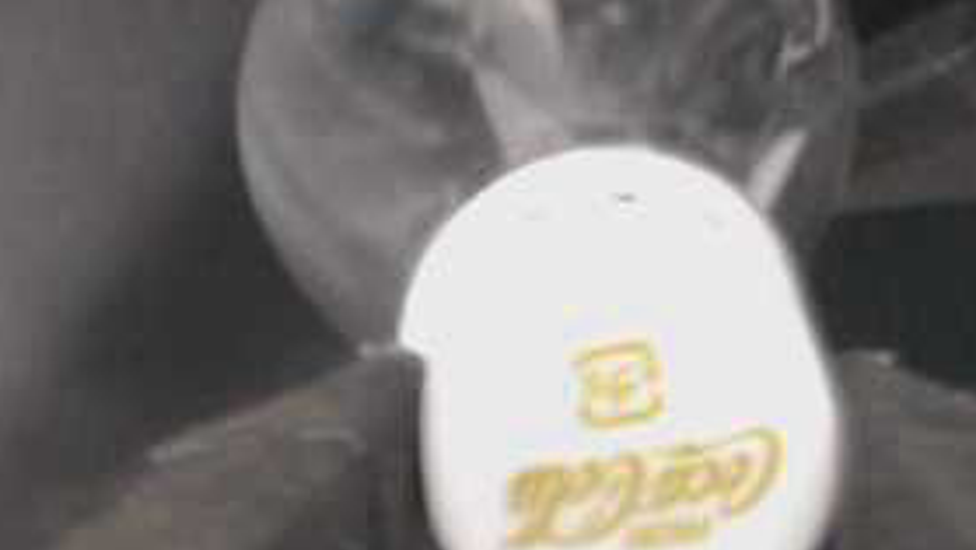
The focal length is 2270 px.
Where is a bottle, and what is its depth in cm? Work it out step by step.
Position in the image: (554, 68)
Edge pixels: (331, 316), (849, 31)
Size in the image = √((849 - 331)² + (316 - 31)²) = 591 px
Real size ≈ 6.0 cm
Depth = focal length × real size / size in the image = 2270 × 6.0 / 591 = 23.0 cm
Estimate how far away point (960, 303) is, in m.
0.372
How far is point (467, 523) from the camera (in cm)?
16.1
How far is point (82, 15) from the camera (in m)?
0.336
